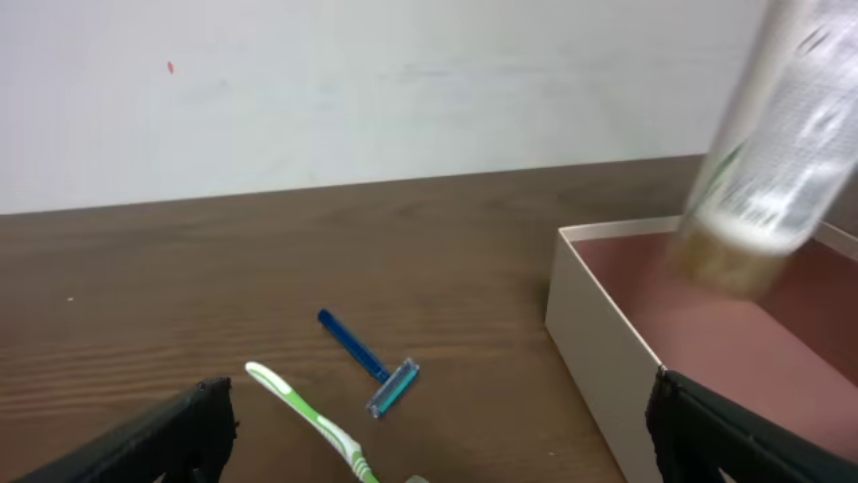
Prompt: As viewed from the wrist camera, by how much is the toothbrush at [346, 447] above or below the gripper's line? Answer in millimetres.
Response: 151 mm down.

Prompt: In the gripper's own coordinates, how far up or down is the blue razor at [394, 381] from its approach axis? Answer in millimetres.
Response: 148 mm down.

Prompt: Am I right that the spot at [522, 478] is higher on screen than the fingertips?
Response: No.

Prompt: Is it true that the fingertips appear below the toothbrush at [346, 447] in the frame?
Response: No.

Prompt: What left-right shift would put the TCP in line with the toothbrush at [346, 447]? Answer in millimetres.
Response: 51 mm left.

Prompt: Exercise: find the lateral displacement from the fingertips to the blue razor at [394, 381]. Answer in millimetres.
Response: 27 mm left.

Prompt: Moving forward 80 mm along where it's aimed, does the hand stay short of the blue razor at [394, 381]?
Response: Yes.

